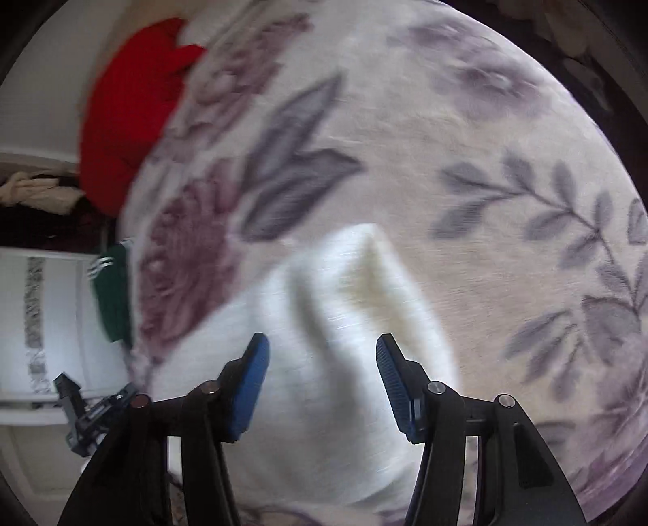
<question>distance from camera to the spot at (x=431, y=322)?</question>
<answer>217 mm</answer>
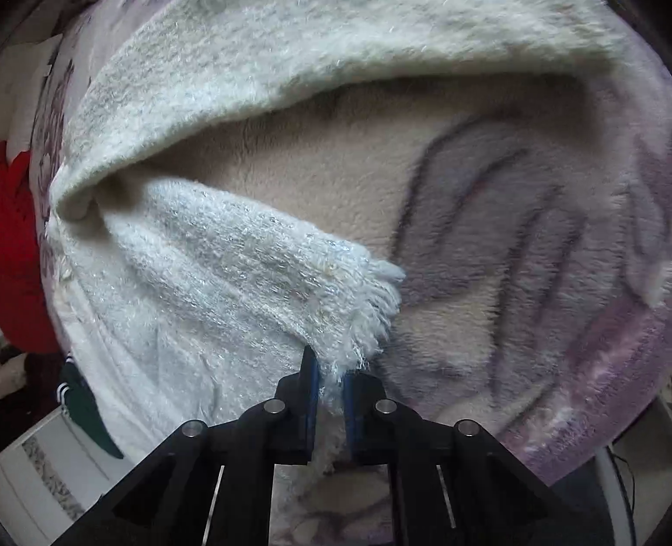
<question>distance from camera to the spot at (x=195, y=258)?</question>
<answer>114 mm</answer>
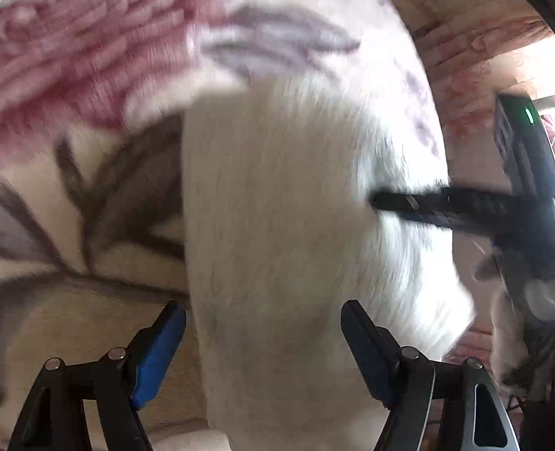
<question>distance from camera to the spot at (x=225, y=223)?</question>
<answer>152 mm</answer>
